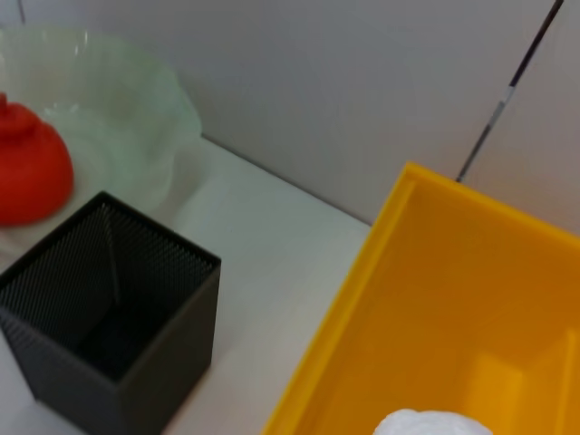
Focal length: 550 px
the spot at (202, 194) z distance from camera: 430 mm
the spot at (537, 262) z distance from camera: 322 mm
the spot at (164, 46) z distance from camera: 435 mm
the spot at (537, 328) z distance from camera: 349 mm
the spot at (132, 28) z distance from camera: 440 mm
